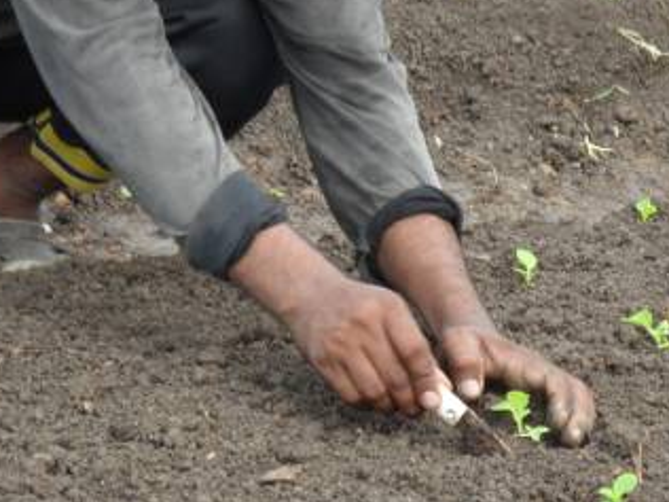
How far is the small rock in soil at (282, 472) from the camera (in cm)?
330.7
